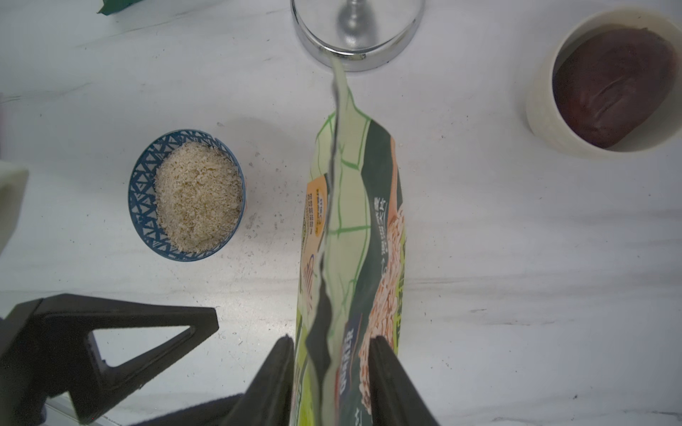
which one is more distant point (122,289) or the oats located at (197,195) point (122,289)
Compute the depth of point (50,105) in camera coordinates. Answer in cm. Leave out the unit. 30.5
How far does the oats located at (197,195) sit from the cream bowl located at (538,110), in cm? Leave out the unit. 32.1
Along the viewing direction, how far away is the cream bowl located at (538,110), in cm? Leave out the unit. 21.4
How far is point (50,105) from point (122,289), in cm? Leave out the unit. 24.1
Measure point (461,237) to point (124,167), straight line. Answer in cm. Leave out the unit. 40.6
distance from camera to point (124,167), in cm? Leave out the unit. 29.4
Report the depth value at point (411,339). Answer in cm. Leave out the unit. 26.0
